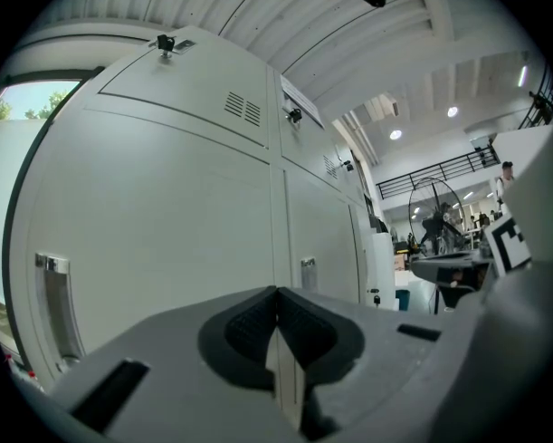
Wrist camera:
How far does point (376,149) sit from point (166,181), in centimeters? 683.8
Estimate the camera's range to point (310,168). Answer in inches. 11.3
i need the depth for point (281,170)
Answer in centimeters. 21.8
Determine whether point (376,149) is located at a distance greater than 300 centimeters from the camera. yes
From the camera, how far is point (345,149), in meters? 0.593
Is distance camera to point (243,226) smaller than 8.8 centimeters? no
